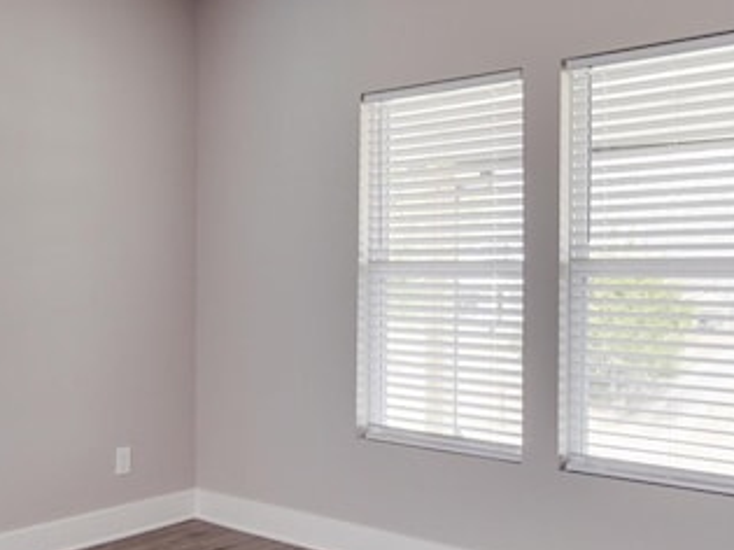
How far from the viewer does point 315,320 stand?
432 cm

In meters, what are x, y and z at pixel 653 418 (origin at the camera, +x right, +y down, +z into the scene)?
(1.01, 0.51, 3.34)

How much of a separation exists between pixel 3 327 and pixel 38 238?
17.0 inches

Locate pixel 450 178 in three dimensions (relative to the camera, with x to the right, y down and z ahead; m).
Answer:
(0.35, -0.41, 3.92)

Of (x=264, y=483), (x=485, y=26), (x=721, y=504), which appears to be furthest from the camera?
(x=264, y=483)

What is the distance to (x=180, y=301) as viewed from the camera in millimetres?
4740

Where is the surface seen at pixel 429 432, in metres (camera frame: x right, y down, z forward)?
(0.26, 0.67, 3.96)

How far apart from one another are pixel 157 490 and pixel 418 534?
1.45m

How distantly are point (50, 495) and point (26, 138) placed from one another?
1.63 metres

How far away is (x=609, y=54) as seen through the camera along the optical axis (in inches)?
136

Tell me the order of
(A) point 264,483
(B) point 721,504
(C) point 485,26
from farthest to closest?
1. (A) point 264,483
2. (C) point 485,26
3. (B) point 721,504

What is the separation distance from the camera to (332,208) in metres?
4.27

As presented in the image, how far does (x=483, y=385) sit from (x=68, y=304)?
1.94 m

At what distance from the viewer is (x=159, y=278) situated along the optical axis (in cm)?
463

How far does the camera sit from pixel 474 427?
3816 mm

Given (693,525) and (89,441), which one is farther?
(89,441)

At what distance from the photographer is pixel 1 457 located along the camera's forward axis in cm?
392

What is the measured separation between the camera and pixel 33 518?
4.05 meters

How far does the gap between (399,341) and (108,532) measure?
1.70m

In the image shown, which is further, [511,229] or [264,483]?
[264,483]

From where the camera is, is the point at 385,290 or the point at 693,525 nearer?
the point at 693,525

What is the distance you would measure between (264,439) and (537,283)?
168 centimetres

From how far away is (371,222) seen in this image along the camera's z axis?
4184mm
